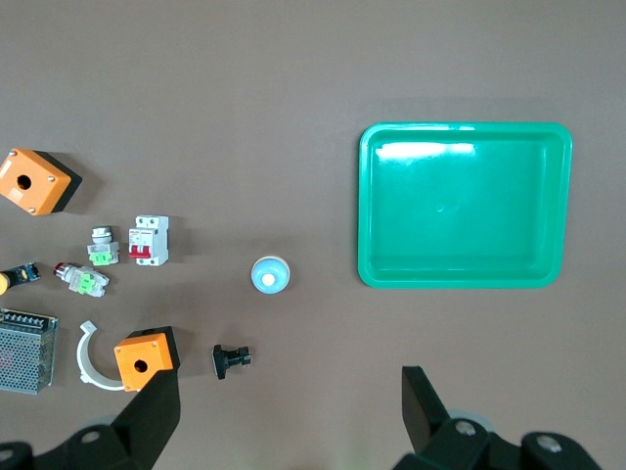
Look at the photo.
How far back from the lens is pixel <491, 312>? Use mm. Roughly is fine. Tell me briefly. Around 655 mm.
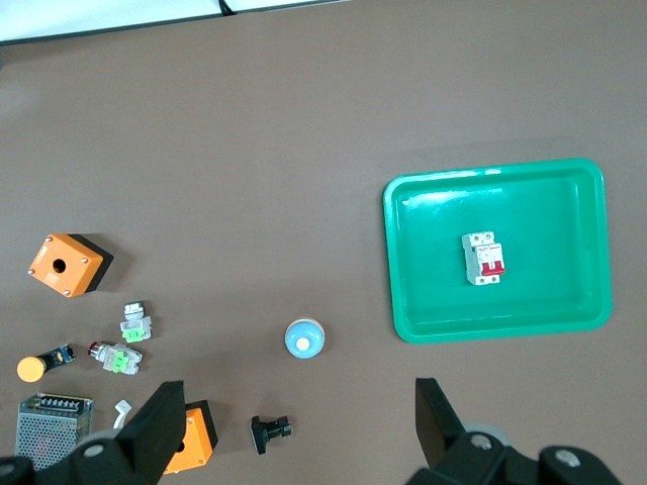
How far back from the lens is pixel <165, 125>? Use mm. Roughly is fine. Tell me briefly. Around 640 mm.
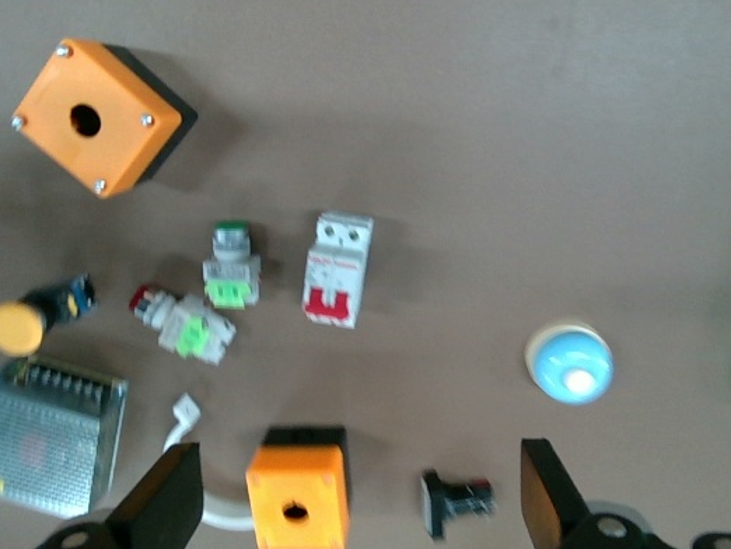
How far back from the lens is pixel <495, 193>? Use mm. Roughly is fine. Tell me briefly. Around 405 mm.
